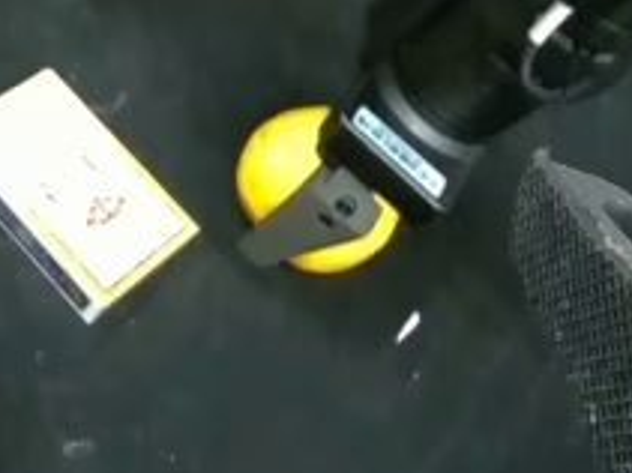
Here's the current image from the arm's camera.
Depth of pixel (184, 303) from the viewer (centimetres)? About 40.4 cm
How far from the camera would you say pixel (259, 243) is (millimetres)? About 408 mm
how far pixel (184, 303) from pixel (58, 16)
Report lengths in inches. About 6.0 in
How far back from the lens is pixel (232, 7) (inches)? About 19.9 in
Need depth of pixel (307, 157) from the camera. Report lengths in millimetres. About 419 mm
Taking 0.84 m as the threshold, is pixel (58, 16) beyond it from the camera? No
